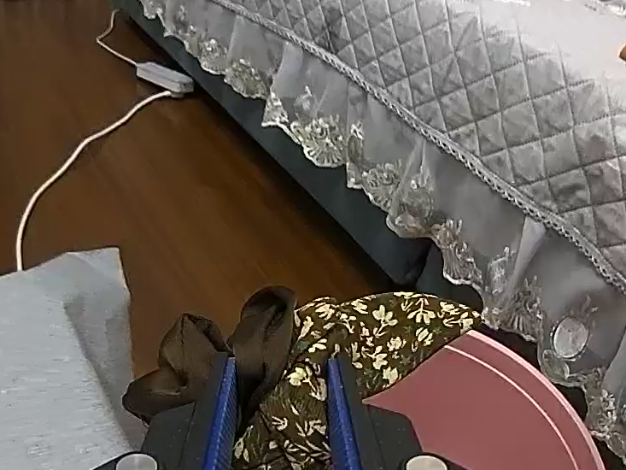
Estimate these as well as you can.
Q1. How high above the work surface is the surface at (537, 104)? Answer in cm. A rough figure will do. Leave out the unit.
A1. 6

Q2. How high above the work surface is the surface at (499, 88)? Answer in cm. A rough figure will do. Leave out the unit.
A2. 6

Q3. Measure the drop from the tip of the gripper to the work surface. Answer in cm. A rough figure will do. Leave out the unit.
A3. 9

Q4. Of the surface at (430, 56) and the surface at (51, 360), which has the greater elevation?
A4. surface at (430, 56)

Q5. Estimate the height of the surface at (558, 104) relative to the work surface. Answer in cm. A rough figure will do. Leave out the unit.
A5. 7

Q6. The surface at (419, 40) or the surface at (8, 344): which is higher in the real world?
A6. surface at (419, 40)

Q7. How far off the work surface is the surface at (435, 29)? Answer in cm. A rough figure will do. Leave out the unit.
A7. 8

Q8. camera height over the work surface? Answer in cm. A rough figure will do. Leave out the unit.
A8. 20

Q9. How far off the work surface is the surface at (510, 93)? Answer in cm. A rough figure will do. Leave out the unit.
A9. 6

